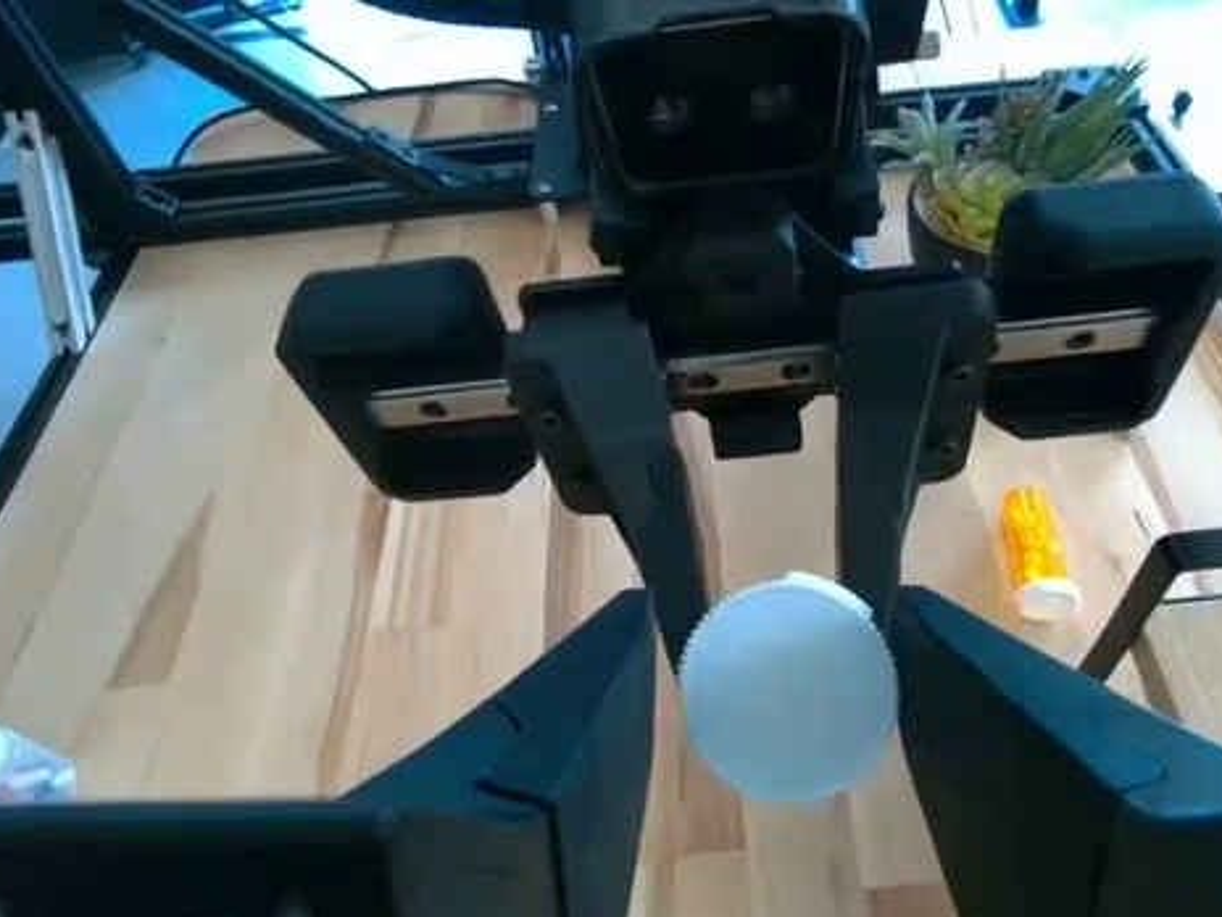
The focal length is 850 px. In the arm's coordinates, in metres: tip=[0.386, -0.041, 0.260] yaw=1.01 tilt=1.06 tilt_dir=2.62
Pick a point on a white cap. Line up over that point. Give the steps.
White cap: pixel (786, 691)
Spot straight below the gripper: (785, 621)
Offset right in the picture ≈ -0.001 m
Offset up in the picture ≈ -0.011 m
Picture right, in the arm's axes = (cos(yaw), sin(yaw)) = (cos(1.01), sin(1.01)) = (0.532, 0.847)
Picture up, in the arm's axes = (-sin(yaw), cos(yaw)) = (-0.847, 0.532)
Move = offset right × picture right + offset up × picture up = -0.001 × (0.532, 0.847) + (-0.011) × (-0.847, 0.532) = (0.009, -0.007) m
New position = tip + move = (0.386, -0.041) + (0.009, -0.007) = (0.395, -0.048) m
Length of the move = √(0.009² + (-0.007)²) = 0.011 m
Already lined up (within 0.02 m)? 0.011 < 0.02, so yes
